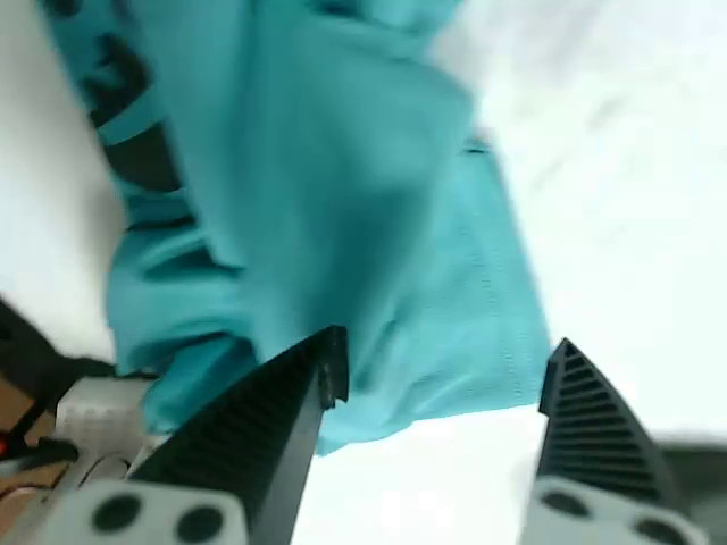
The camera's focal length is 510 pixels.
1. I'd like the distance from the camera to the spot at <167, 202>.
0.181 m.
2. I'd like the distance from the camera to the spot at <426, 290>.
0.191 m.
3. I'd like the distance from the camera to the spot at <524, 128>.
0.155 m.
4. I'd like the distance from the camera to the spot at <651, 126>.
0.150 m.
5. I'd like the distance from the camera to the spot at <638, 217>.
0.165 m.
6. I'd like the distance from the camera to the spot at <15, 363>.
0.249 m.
